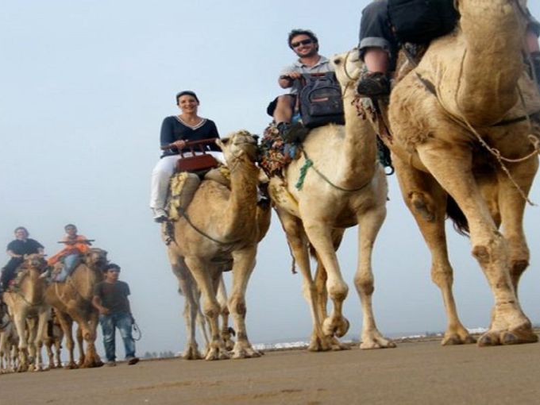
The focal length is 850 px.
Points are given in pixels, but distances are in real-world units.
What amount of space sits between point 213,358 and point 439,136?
567 centimetres

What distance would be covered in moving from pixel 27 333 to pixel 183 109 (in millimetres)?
12419

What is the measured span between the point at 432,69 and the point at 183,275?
26.5ft

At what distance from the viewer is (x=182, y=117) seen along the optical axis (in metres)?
12.8

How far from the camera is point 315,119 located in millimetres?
9252

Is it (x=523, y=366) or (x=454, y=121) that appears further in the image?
(x=454, y=121)

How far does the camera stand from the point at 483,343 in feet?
15.7

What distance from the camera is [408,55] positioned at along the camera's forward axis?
6.05m

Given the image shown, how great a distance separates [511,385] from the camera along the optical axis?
2604 mm

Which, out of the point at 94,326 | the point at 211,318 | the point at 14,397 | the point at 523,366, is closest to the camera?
the point at 523,366

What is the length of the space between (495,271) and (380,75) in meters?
1.98

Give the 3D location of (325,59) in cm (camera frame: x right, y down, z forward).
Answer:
(70, -181, 1074)

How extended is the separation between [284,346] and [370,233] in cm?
1143

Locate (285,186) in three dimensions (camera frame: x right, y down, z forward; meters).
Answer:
(0.18, -0.19, 9.82)

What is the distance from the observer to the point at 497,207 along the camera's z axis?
628 cm

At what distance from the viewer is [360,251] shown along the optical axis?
28.0ft

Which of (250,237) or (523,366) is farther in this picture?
(250,237)

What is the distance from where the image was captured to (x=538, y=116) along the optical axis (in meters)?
5.51

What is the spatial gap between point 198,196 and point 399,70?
5878 mm

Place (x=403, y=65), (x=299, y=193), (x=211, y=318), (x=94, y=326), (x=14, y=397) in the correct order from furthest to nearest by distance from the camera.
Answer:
(x=94, y=326)
(x=211, y=318)
(x=299, y=193)
(x=403, y=65)
(x=14, y=397)

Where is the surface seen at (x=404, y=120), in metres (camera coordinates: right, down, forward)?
(0.93, -0.57, 5.83)

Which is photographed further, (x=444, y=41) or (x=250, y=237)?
(x=250, y=237)

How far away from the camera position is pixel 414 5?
5.88m
